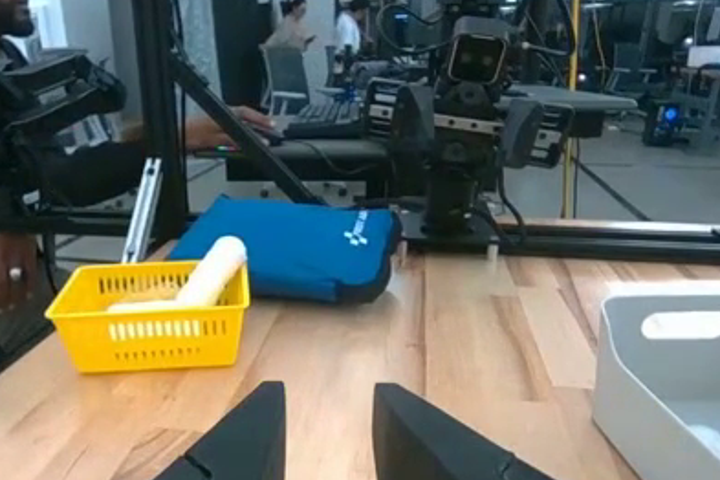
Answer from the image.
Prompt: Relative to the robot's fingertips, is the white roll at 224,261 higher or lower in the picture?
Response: Higher.

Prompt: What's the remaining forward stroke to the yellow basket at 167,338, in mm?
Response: Approx. 325 mm.

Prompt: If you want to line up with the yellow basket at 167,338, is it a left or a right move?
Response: Left.

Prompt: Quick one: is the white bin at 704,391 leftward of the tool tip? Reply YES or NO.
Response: NO.

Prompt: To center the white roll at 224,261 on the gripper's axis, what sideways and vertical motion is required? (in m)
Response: 0.062 m left, then 0.090 m down.

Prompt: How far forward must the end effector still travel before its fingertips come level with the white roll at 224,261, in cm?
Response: Approx. 39.4 cm.

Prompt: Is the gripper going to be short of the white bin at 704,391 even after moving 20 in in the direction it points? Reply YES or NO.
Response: NO.

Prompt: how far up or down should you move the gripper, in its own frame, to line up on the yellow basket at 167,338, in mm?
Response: 132 mm down.

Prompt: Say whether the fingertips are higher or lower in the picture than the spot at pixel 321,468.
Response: Higher.

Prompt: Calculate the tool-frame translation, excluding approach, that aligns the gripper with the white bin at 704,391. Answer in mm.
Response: 291 mm right, then 152 mm down.

